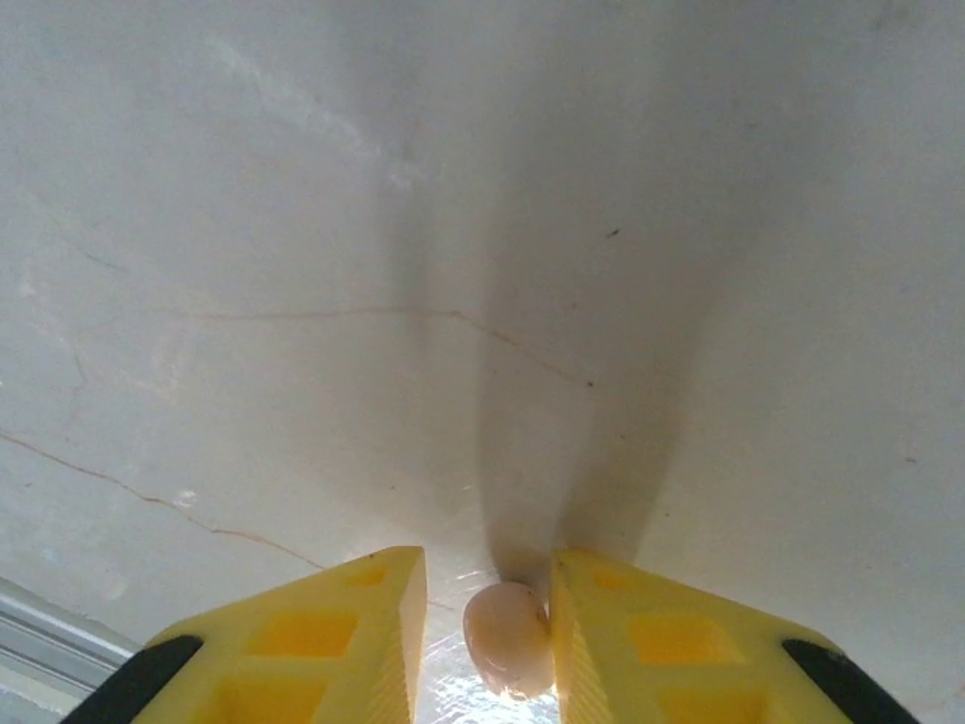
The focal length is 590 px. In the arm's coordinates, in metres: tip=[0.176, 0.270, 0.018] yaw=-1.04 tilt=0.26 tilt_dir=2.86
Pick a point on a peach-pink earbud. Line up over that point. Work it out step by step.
Peach-pink earbud: at (505, 641)
Spot straight below the gripper: (492, 555)
Error right in the picture ≈ 0.004 m
Error up in the picture ≈ -0.007 m
Picture right, in the arm's axes = (cos(yaw), sin(yaw)) = (cos(-1.04), sin(-1.04)) = (0.506, -0.862)
Picture up, in the arm's axes = (-sin(yaw), cos(yaw)) = (0.862, 0.506)
Move = error right × picture right + error up × picture up = 0.004 × (0.506, -0.862) + (-0.007) × (0.862, 0.506) = (-0.004, -0.007) m
Target = tip + move = (0.176, 0.270) + (-0.004, -0.007) = (0.172, 0.263) m
Length of the move = √((-0.004)² + (-0.007)²) = 0.008 m
Lined up before the move (within 0.02 m)? 0.008 < 0.02, so yes
